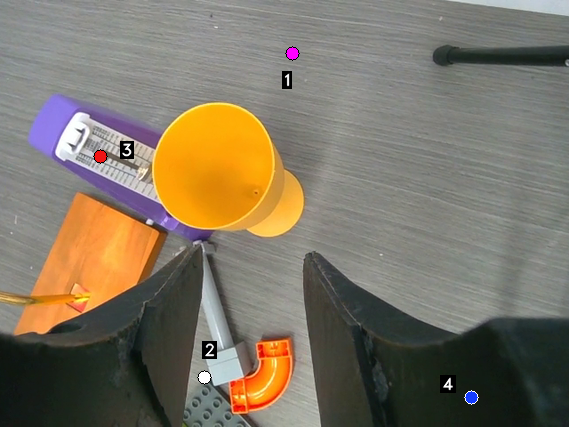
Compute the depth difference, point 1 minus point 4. about 385 millimeters
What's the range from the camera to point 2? about 393 millimeters
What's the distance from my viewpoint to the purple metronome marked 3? about 261 millimeters
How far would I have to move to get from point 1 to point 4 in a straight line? about 432 millimeters
